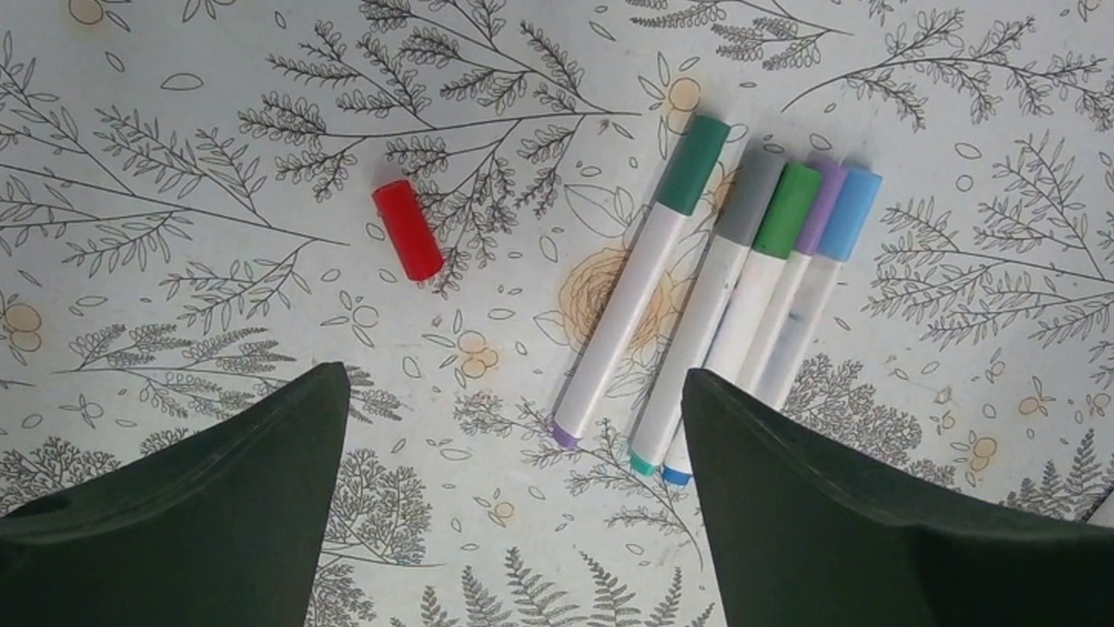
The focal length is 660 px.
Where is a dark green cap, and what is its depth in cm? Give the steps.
Location: (686, 177)
Edge pixels: (671, 208), (713, 120)
Span in pixels = sqrt((713 - 671)^2 + (208 - 120)^2) = 98 px
Actual span ≈ 3.0 cm
Depth = focal length * actual span / span in pixels = 660 * 3.0 / 98 = 20.2 cm
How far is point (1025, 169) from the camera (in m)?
0.233
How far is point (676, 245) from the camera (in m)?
0.226
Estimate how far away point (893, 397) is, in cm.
26.0
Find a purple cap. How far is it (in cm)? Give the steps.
Location: (835, 174)
Edge pixels: (812, 254), (830, 160)
Span in pixels = sqrt((830 - 812)^2 + (254 - 160)^2) = 96 px
Actual span ≈ 3.1 cm
Depth = focal length * actual span / span in pixels = 660 * 3.1 / 96 = 21.3 cm
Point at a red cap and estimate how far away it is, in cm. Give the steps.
Location: (397, 197)
Edge pixels: (388, 183), (430, 277)
Span in pixels = sqrt((430 - 388)^2 + (277 - 183)^2) = 103 px
Actual span ≈ 3.2 cm
Depth = focal length * actual span / span in pixels = 660 * 3.2 / 103 = 20.5 cm
